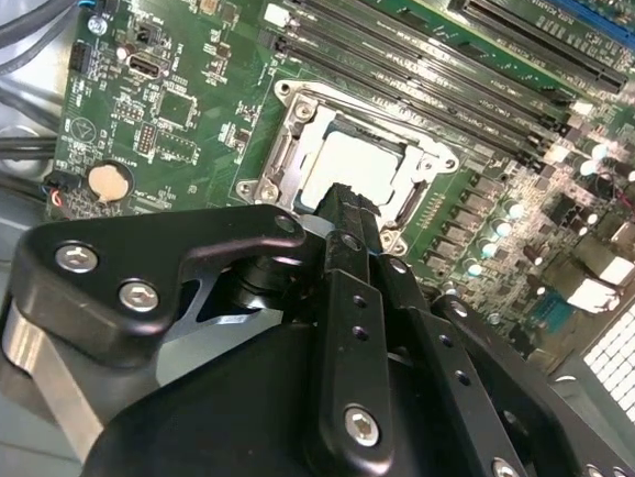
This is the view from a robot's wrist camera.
Compute the depth of the point at [122, 262] in camera coordinates. Answer: About 2.9 inches
What depth does the camera see the point at [431, 108] at? Answer: About 8.4 inches
Need to know the nearer one: the point at [383, 64] or the point at [297, 439]. Answer: The point at [297, 439]
Depth reading at the point at [314, 141]? Answer: About 8.4 inches
Can you tell how far the point at [15, 36] is from the camera? Answer: About 5.9 inches
